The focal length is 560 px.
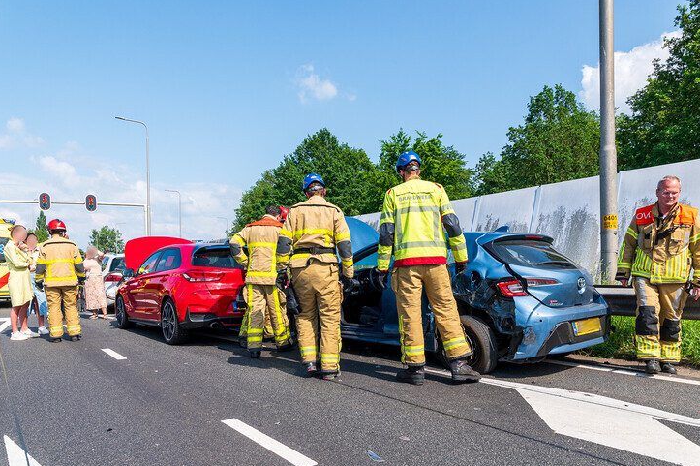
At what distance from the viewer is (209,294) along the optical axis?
26.7ft

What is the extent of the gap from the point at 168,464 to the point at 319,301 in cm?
255

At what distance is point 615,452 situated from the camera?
135 inches

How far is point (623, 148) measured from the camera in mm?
36245

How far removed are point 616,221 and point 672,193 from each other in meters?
2.69

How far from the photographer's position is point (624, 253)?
19.4 ft

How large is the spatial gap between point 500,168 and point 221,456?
5957cm

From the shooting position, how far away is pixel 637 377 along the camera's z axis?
17.4ft

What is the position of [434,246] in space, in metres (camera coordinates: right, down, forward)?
(0.77, 0.12, 5.15)

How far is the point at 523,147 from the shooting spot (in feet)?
160

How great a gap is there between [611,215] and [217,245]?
5844mm

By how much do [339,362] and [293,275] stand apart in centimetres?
113

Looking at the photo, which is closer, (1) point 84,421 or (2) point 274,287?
(1) point 84,421

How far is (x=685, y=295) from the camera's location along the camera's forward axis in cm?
555

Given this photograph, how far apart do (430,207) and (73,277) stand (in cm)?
657

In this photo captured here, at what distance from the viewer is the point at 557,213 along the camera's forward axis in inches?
517

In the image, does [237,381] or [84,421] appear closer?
[84,421]

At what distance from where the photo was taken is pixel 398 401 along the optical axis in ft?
15.4

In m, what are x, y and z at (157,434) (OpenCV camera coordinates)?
(-1.37, 1.43, 4.00)

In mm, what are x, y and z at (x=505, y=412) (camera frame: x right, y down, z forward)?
(1183, 1359, 4268)

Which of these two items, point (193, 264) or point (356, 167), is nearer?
point (193, 264)

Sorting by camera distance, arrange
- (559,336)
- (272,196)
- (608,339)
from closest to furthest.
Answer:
1. (559,336)
2. (608,339)
3. (272,196)

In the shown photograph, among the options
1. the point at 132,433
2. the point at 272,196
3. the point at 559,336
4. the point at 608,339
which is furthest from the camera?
the point at 272,196
